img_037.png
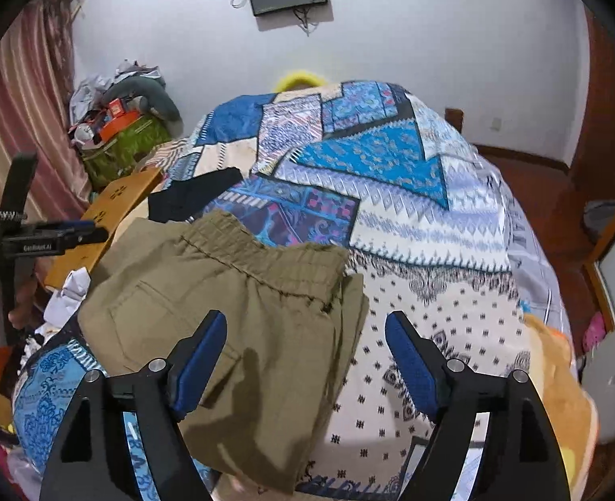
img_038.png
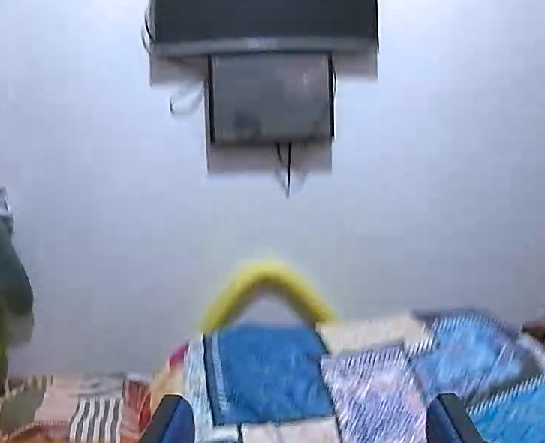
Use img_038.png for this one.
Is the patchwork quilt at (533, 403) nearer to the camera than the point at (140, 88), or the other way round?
patchwork quilt at (533, 403)
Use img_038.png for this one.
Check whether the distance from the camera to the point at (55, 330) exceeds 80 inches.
no
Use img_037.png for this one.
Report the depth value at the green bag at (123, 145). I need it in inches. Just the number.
43.0
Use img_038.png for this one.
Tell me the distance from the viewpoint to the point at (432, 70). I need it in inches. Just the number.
61.1
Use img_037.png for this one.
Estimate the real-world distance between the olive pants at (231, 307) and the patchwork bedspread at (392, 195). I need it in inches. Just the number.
10.4
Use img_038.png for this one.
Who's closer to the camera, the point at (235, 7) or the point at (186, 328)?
point at (235, 7)
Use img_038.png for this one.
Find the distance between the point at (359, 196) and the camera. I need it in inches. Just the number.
62.9
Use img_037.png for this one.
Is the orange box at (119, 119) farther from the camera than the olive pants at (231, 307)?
yes
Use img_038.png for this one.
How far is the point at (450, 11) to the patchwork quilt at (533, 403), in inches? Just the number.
56.1
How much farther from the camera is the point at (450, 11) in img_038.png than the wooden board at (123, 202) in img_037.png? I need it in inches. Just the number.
35.7
